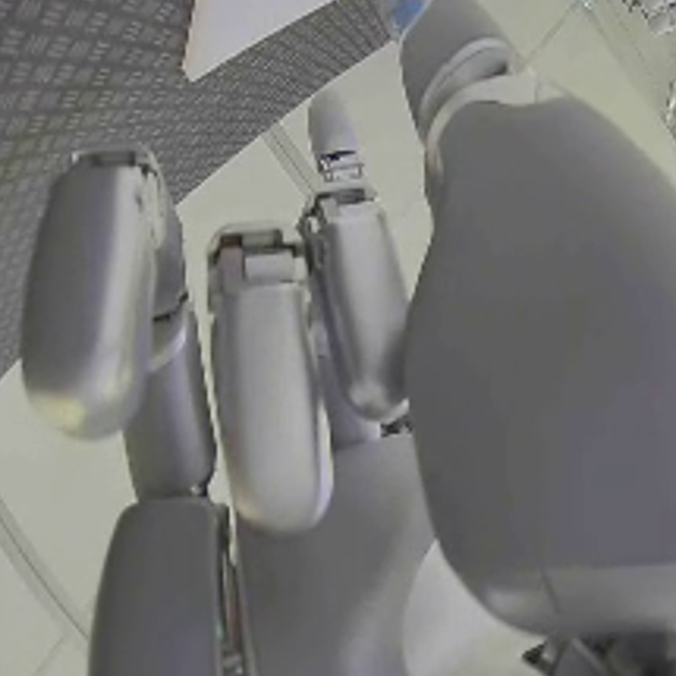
**Need to know the nearer one: pixel (221, 143) or pixel (542, 42). Tell me briefly.**
Weighing pixel (221, 143) against pixel (542, 42) for camera distance, the nearer is pixel (221, 143).

**Does pixel (161, 51) or pixel (586, 83) sit farther from the camera? Tell me briefly.**
Checking pixel (161, 51) against pixel (586, 83), the farther from the camera turns out to be pixel (586, 83).

**Range to pixel (586, 58), in meters? Tell me briefly.**
Seen from the camera, pixel (586, 58) lies at a depth of 1.099m.

